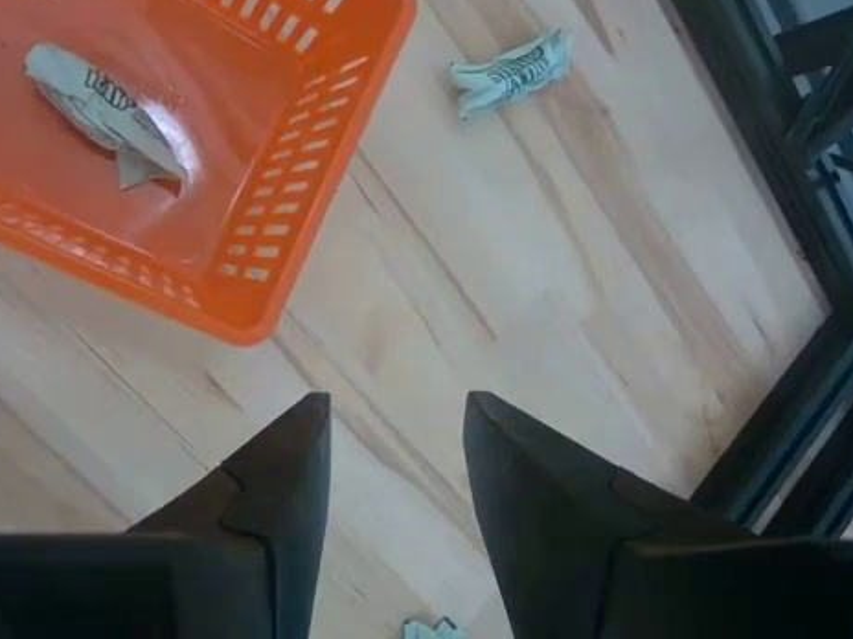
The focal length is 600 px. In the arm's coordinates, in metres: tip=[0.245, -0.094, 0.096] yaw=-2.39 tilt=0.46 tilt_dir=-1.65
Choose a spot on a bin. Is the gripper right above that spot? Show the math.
Bin: pixel (193, 217)
Spot straight below the gripper: (265, 346)
Error right in the picture ~ -0.026 m
Error up in the picture ~ 0.044 m
Picture right, in the arm's axes = (cos(yaw), sin(yaw)) = (cos(-2.39), sin(-2.39)) = (-0.731, -0.683)
Picture up, in the arm's axes = (-sin(yaw), cos(yaw)) = (0.683, -0.731)
Move = error right * picture right + error up * picture up = -0.026 * (-0.731, -0.683) + 0.044 * (0.683, -0.731) = (0.049, -0.014) m
Target = tip + move = (0.245, -0.094) + (0.049, -0.014) = (0.294, -0.108) m
Distance to move = sqrt(0.049**2 + (-0.014)**2) = 0.051 m
Lined up (within 0.02 m)? 0.051 >= 0.02, so no
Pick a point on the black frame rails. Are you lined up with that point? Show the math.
Black frame rails: pixel (782, 401)
Spot straight below the gripper: (265, 346)
Error right in the picture ~ 0.267 m
Error up in the picture ~ -0.039 m
Picture right, in the arm's axes = (cos(yaw), sin(yaw)) = (cos(-2.39), sin(-2.39)) = (-0.731, -0.683)
Picture up, in the arm's axes = (-sin(yaw), cos(yaw)) = (0.683, -0.731)
Move = error right * picture right + error up * picture up = 0.267 * (-0.731, -0.683) + (-0.039) * (0.683, -0.731) = (-0.222, -0.154) m
Target = tip + move = (0.245, -0.094) + (-0.222, -0.154) = (0.023, -0.248) m
Distance to move = sqrt((-0.222)**2 + (-0.154)**2) = 0.270 m
Lined up (within 0.02 m)? 0.270 >= 0.02, so no
